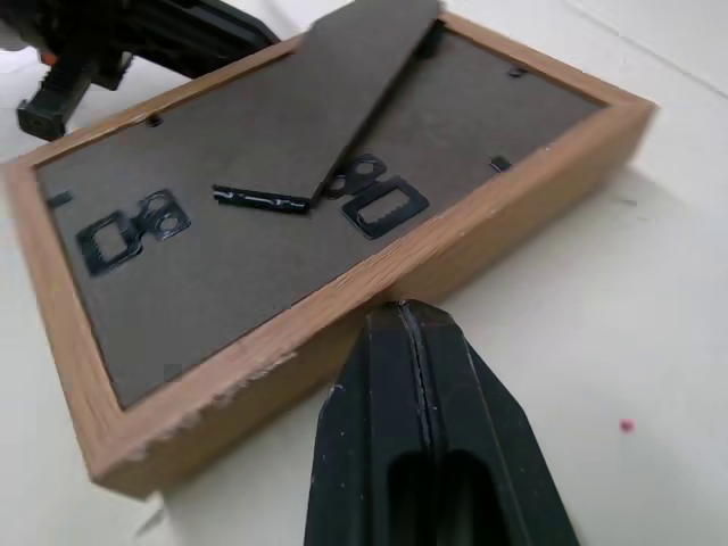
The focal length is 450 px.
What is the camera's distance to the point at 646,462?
9.8 cm

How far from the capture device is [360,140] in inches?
5.11

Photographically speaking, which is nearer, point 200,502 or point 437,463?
point 437,463

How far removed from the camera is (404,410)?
6.2 centimetres

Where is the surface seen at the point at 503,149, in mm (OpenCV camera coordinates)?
(40, -33, 122)

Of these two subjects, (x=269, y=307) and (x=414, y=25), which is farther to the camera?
(x=414, y=25)

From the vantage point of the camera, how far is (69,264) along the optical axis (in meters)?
0.112

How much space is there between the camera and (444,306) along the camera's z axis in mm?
120

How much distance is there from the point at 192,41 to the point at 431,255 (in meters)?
0.132

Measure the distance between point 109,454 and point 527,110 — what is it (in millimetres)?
135

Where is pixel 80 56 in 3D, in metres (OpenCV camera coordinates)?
(-0.100, -0.078, 0.159)

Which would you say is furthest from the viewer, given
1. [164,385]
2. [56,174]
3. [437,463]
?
[56,174]

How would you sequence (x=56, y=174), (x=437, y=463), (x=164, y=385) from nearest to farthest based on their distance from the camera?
(x=437, y=463) < (x=164, y=385) < (x=56, y=174)

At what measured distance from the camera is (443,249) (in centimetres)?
10.9

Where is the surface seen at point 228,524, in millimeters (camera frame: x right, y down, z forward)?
(-28, 55, 96)

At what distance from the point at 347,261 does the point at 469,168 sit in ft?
0.142

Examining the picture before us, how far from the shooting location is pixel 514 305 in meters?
0.121

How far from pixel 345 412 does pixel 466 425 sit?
0.055ft

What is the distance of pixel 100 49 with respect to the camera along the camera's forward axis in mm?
164

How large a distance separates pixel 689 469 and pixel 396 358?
78 millimetres

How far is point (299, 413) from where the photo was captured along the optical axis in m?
0.108

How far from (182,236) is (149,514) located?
0.215ft

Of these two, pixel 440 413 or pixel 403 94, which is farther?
pixel 403 94
